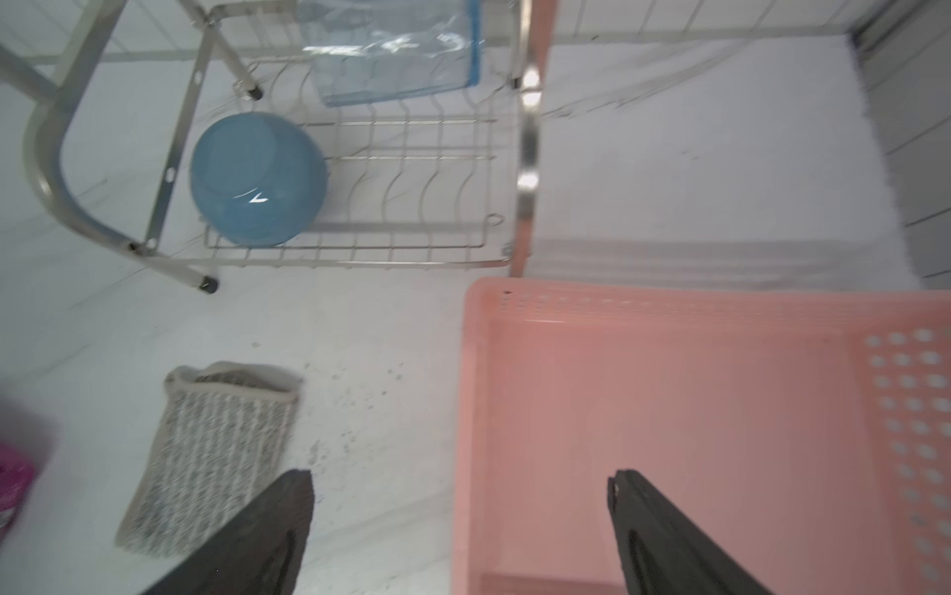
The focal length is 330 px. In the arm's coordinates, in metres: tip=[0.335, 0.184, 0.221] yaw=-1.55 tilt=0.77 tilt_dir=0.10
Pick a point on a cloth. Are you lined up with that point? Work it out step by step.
Cloth: pixel (216, 453)
Going straight down, the gripper lands at: (486, 435)
Offset right in the image ~ -0.243 m
Offset up in the image ~ -0.017 m
Image right, in the arm's axes = (cos(yaw), sin(yaw)) = (cos(-1.55), sin(-1.55)) = (0.021, -1.000)
Image up, in the arm's axes = (-sin(yaw), cos(yaw)) = (1.000, 0.021)
Move = offset right * image right + offset up * image up = -0.243 * (0.021, -1.000) + (-0.017) * (1.000, 0.021) = (-0.022, 0.243) m
New position = tip + move = (0.335, 0.184) + (-0.022, 0.243) = (0.313, 0.427) m
Length of the move = sqrt((-0.022)**2 + 0.243**2) = 0.244 m
Lined up (within 0.02 m)? 0.244 >= 0.02, so no
